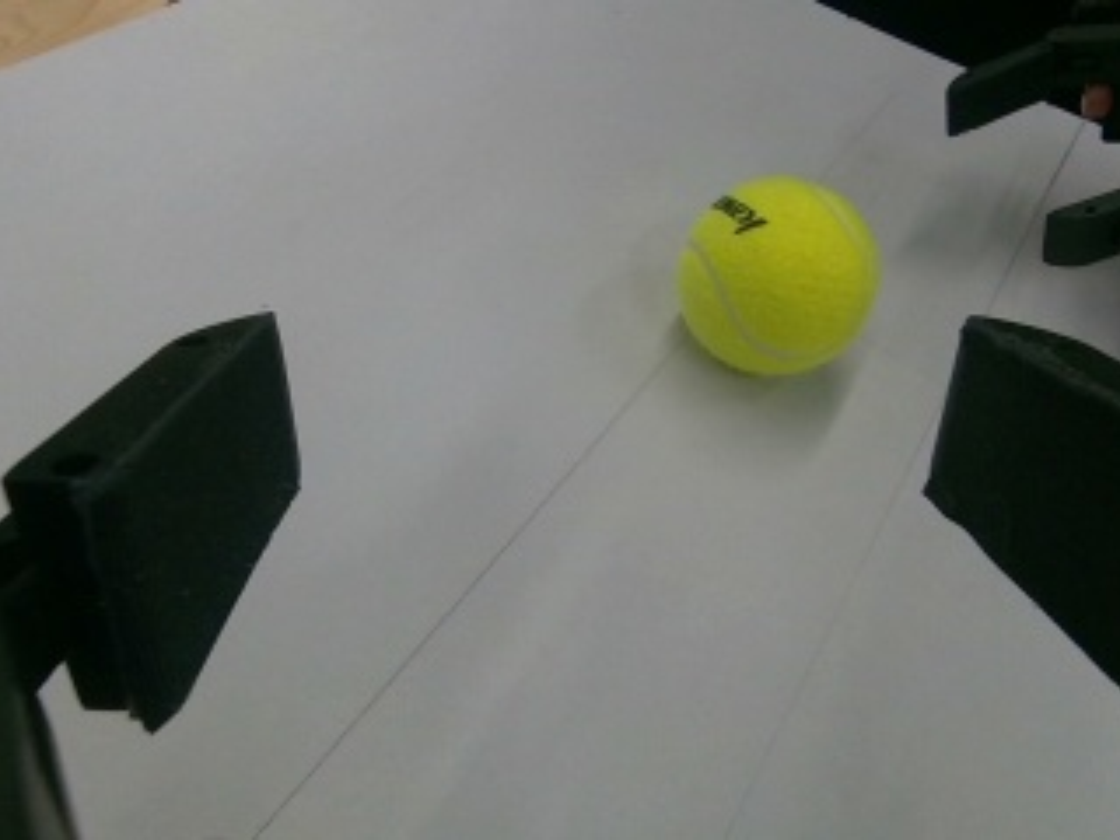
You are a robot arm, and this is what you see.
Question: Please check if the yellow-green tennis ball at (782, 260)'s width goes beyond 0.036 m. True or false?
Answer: true

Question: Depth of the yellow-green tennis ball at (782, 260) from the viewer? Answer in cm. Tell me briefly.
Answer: The camera sees the yellow-green tennis ball at (782, 260) at a depth of 23.2 cm.

